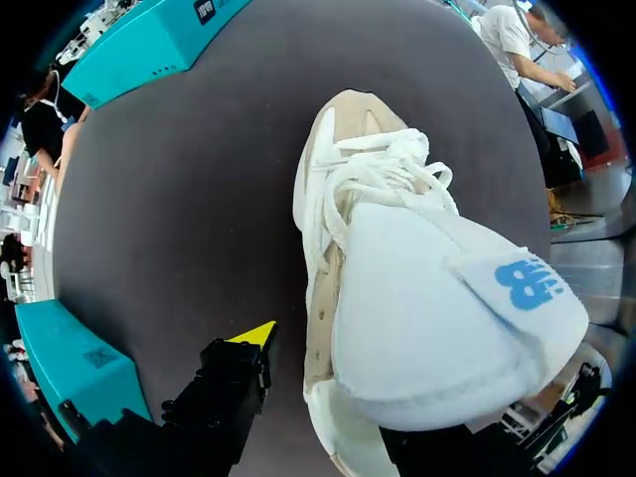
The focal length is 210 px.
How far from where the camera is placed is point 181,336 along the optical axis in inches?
6.69

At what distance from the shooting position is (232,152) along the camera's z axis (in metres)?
0.182

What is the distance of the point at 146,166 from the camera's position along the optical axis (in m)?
0.177

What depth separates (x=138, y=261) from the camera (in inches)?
6.76

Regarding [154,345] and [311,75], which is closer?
[154,345]

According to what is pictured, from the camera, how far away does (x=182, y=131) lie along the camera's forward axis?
0.181 meters

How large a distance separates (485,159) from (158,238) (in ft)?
1.324

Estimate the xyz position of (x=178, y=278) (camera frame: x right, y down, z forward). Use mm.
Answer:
(-135, 35, 173)

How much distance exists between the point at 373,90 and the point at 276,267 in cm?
22.4

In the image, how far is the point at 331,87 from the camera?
19.0cm

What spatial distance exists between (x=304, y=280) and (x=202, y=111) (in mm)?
222

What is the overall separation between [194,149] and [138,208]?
0.310 feet

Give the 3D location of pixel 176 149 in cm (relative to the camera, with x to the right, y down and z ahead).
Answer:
(-15.5, -10.5, 18.0)

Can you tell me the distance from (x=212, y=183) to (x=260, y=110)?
3.65 inches

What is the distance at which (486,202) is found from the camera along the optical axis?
191mm

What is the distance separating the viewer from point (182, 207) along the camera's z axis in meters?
0.177

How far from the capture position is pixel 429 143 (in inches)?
7.52

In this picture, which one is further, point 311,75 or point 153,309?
point 311,75

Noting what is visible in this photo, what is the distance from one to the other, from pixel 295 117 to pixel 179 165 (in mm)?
133

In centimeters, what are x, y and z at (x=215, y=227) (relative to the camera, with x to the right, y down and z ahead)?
(-9.2, -1.5, 17.8)
